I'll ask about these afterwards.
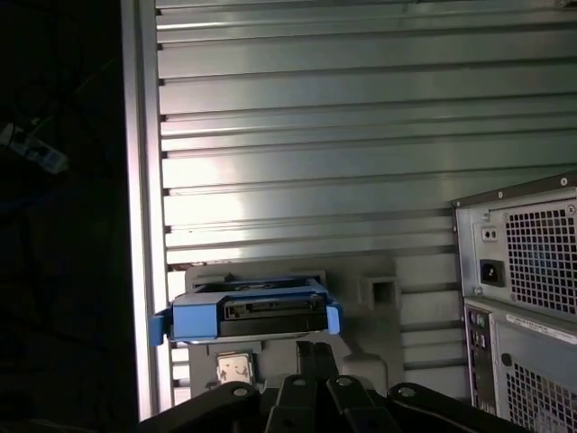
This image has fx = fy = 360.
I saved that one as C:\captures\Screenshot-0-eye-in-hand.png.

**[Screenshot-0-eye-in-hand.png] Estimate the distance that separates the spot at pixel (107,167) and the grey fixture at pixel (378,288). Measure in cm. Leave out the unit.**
111.8

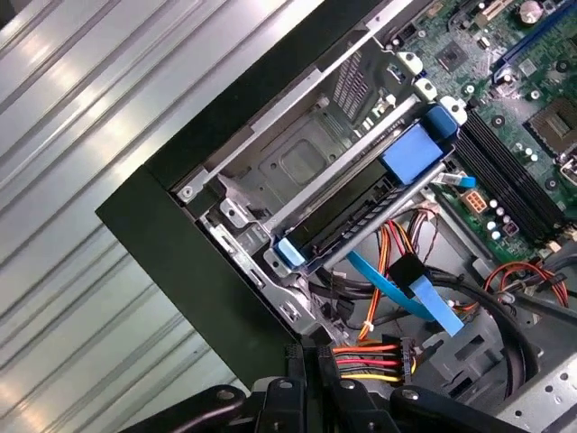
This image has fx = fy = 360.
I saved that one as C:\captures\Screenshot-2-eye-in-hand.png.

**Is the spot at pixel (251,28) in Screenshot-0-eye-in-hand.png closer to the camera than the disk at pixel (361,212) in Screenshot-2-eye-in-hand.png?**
no

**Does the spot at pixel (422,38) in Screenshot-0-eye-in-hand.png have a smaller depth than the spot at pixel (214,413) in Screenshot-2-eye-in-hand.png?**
no

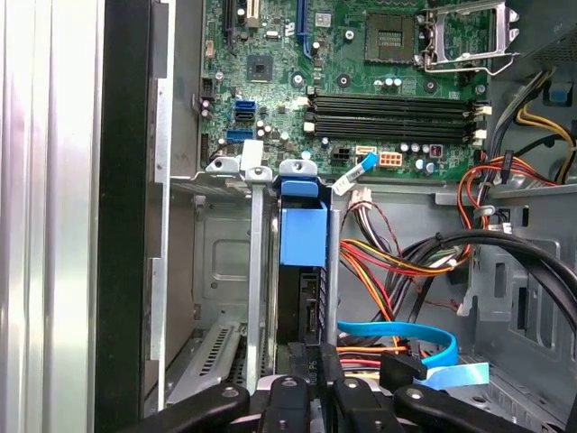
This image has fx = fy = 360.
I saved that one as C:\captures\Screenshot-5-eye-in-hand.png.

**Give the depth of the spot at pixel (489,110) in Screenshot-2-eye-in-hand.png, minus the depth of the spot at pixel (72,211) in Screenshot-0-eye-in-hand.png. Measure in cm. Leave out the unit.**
-84.9

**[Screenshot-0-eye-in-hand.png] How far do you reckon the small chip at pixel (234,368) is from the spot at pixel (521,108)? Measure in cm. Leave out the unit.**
40.7

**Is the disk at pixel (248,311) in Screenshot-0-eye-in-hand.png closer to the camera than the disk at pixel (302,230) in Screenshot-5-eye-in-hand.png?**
no

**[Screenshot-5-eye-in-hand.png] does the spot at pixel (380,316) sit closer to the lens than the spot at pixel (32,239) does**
yes

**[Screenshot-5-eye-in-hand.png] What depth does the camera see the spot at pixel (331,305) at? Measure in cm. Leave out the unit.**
17.3

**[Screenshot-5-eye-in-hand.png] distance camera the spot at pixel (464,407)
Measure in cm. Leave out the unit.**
9.5

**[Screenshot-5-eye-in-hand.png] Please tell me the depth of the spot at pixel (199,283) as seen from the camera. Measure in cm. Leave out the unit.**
31.4

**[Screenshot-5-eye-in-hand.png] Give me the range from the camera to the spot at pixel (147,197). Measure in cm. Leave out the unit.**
14.7

